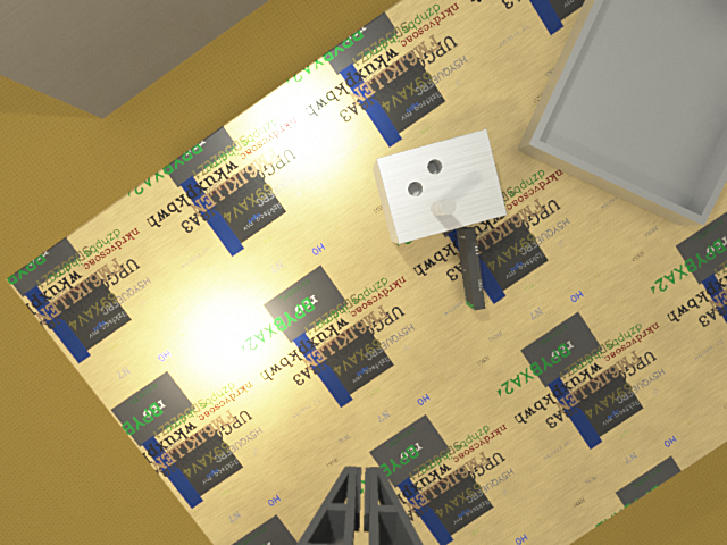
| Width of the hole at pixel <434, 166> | 12 millimetres |
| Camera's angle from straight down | 6° |
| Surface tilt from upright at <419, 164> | 90° |
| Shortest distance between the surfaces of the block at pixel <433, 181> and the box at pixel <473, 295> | 5 millimetres |
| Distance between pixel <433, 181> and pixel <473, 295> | 117 millimetres |
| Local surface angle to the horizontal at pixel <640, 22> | 0° |
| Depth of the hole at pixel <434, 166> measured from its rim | 23 millimetres |
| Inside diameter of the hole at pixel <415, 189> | 12 millimetres |
